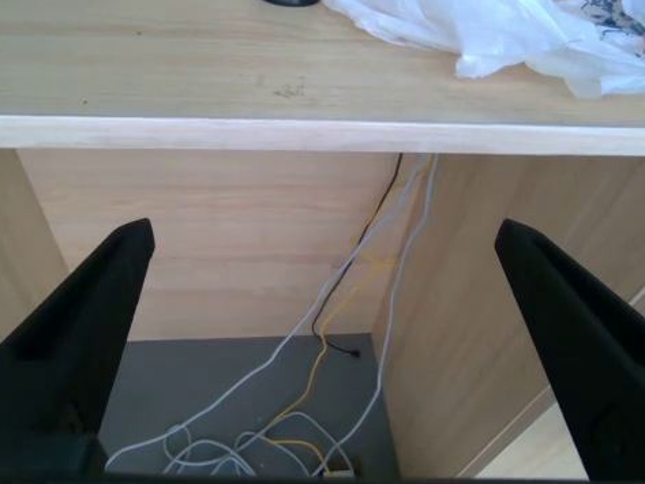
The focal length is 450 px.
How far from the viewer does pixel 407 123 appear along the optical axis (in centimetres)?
25.5

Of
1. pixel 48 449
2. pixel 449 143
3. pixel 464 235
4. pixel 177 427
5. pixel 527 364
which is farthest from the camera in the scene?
pixel 177 427

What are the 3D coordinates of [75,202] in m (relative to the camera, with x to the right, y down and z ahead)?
(-0.479, -0.076, 0.836)

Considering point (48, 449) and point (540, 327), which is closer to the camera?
point (48, 449)

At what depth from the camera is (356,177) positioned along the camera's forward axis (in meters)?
0.87

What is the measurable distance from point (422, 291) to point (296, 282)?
1.013 feet

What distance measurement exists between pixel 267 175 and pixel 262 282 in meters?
0.32

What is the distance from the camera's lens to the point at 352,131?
9.91 inches

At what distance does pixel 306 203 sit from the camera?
2.972ft

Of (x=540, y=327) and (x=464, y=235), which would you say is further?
(x=464, y=235)

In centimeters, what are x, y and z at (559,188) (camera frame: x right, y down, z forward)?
(27.3, -6.1, 53.9)

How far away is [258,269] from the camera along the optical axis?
103.3 centimetres

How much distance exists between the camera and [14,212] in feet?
2.41

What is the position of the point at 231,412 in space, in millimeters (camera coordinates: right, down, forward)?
(-227, 418, 1075)

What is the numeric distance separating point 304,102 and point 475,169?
0.52 m

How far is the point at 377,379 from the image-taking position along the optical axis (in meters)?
1.17

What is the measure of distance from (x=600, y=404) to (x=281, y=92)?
0.743 feet

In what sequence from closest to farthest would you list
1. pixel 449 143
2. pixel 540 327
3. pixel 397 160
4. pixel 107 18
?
pixel 540 327, pixel 449 143, pixel 107 18, pixel 397 160

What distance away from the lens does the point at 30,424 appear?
67mm

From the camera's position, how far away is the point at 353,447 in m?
1.06

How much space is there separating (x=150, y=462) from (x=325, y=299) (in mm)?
553

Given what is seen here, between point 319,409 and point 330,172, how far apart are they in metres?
0.60

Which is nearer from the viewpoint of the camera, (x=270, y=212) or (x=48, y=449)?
(x=48, y=449)
